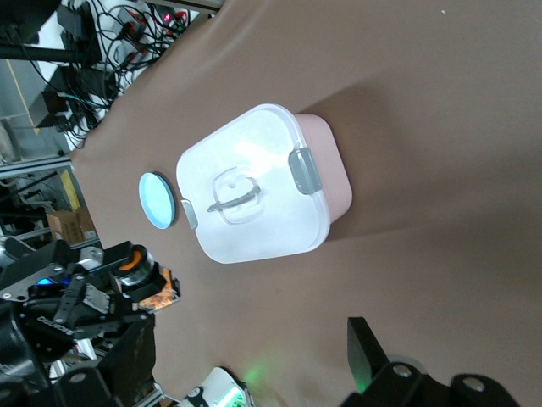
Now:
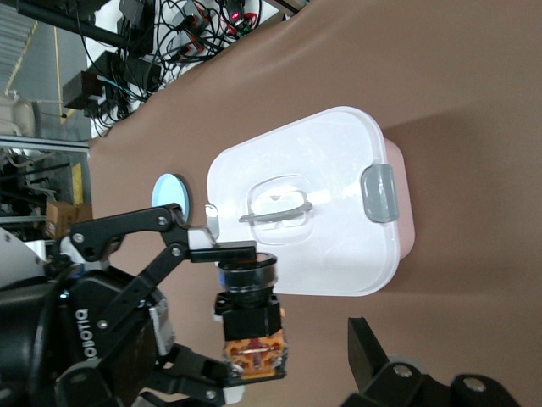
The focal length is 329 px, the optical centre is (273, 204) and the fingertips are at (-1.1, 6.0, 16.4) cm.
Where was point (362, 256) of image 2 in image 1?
[303, 221]
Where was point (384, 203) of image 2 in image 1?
[307, 179]
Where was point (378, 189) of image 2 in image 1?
[302, 168]
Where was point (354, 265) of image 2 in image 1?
[299, 229]
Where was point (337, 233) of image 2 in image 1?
[282, 207]
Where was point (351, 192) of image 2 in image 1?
[285, 173]
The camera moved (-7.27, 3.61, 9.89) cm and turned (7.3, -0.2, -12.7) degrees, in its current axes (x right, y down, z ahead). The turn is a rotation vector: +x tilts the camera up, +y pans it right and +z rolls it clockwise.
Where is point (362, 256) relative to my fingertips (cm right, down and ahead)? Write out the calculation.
Match in image 1: (303, 221)
Lens distortion: small
Without the rotation = (303, 221) rotated by (-7.3, 0.2, 12.7) degrees = (295, 270)
Disparity in x = 295 - 362 = -67 px
Pixels from centre = 295 - 273 = 22 px
Depth = (focal length * move right - pixels from centre * move ahead) / disparity = (329 * (-7.27) - 22 * 9.89) / (-67) = (-2391.83 - 217.58) / (-67) = -2609.41 / (-67) = 38.9 cm
Right of the camera ≈ 10.7 cm
Down from the camera ≈ 6.1 cm
Offset = (right, down, depth) - fingertips = (10.7, 6.1, 38.9) - (-1.1, 6.0, 16.4) = (11.8, 0.1, 22.5) cm
Would closing now pinch that exact spot? no
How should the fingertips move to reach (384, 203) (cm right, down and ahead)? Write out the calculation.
Match in image 1: (307, 179)
Lens distortion: small
Without the rotation = (307, 179) rotated by (-7.3, 0.2, 12.7) degrees = (308, 229)
Disparity in x = 308 - 384 = -76 px
Pixels from centre = 308 - 273 = 35 px
Depth = (focal length * move right - pixels from centre * move ahead) / disparity = (329 * (-7.27) - 35 * 9.89) / (-76) = (-2391.83 - 346.15) / (-76) = -2737.98 / (-76) = 36.0 cm
Right of the camera = (x - centre x) * depth / focal length = (384 - 273) * 36.0 / 329 = 12.1 cm
Down from the camera = (y - centre y) * depth / focal length = (203 - 204) * 36.0 / 329 = -0.1 cm
Offset = (right, down, depth) - fingertips = (12.1, -0.1, 36.0) - (-1.1, 6.0, 16.4) = (13.2, -6.1, 19.6) cm
Would closing now pinch that exact spot? no
